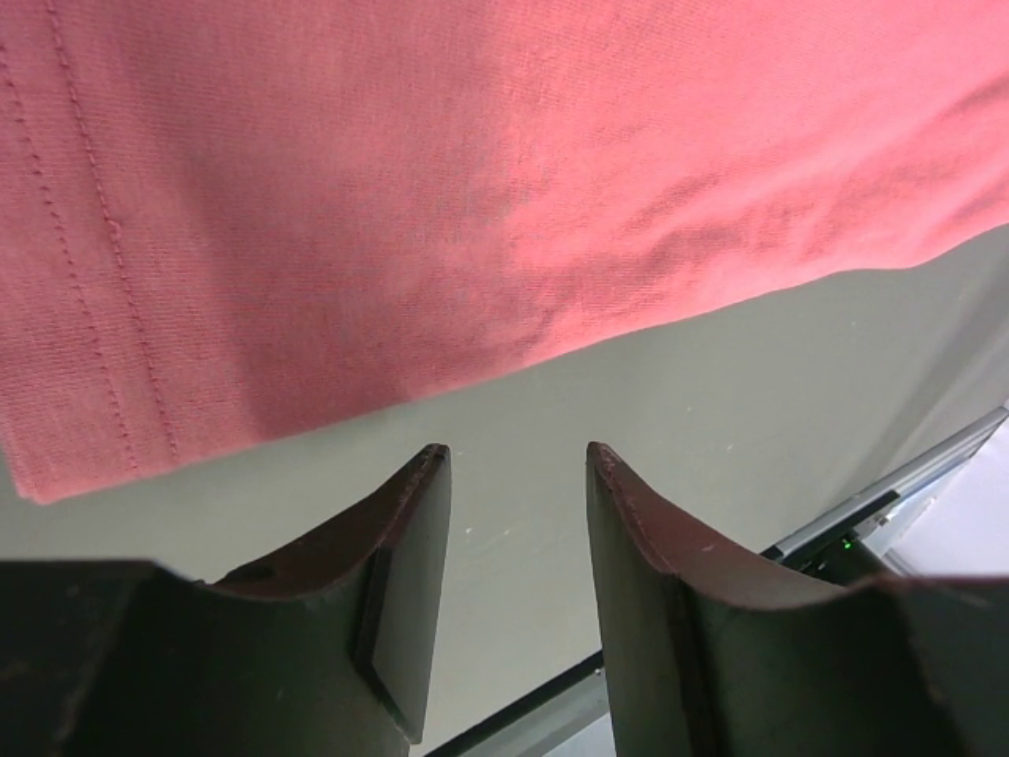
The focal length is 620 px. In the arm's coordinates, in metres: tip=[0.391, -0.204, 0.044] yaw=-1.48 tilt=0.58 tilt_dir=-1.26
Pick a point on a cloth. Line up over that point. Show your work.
Cloth: at (289, 216)
Where the gripper would land: (462, 392)
Gap right in the image ≈ -0.033 m
Gap up in the image ≈ 0.064 m
Image right, in the arm's axes = (cos(yaw), sin(yaw)) = (cos(-1.48), sin(-1.48)) = (0.091, -0.996)
Image up, in the arm's axes = (-sin(yaw), cos(yaw)) = (0.996, 0.091)
Move = gap right × image right + gap up × image up = -0.033 × (0.091, -0.996) + 0.064 × (0.996, 0.091) = (0.061, 0.039) m
Target = tip + move = (0.391, -0.204) + (0.061, 0.039) = (0.452, -0.165) m
Length of the move = √(0.061² + 0.039²) = 0.072 m
Lined up before the move (within 0.02 m)? 0.072 ≥ 0.02, so no
